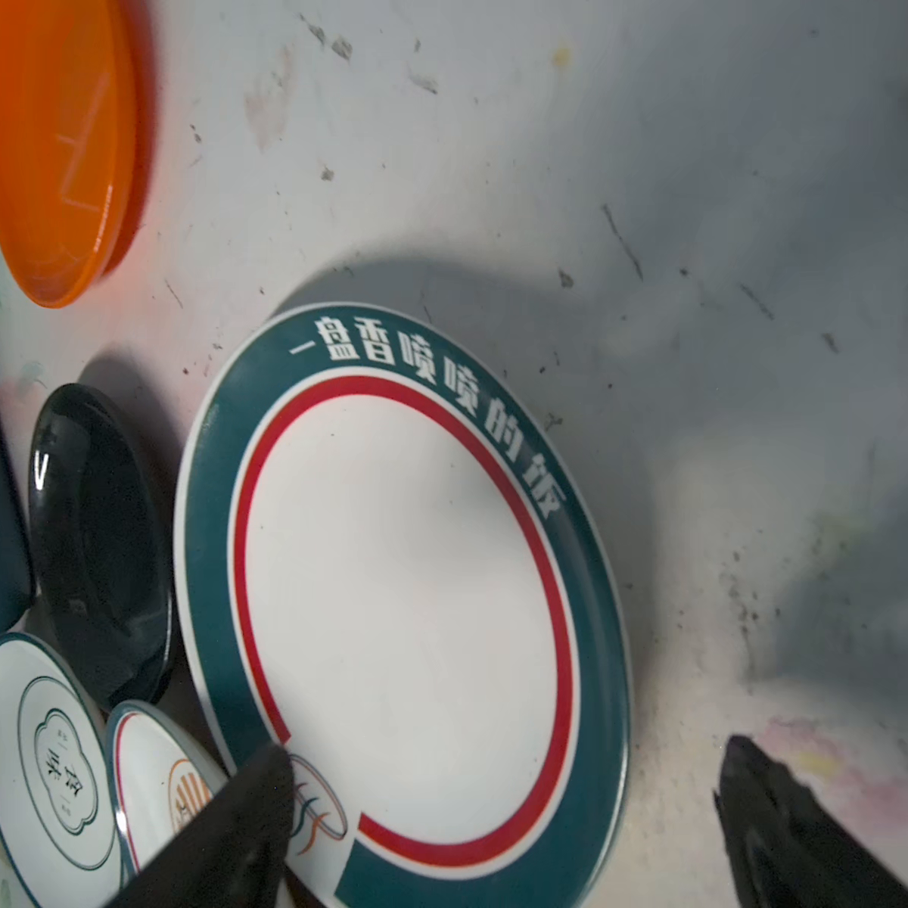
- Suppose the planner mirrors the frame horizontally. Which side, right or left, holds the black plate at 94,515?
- right
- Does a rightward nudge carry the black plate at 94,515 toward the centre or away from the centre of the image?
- toward the centre
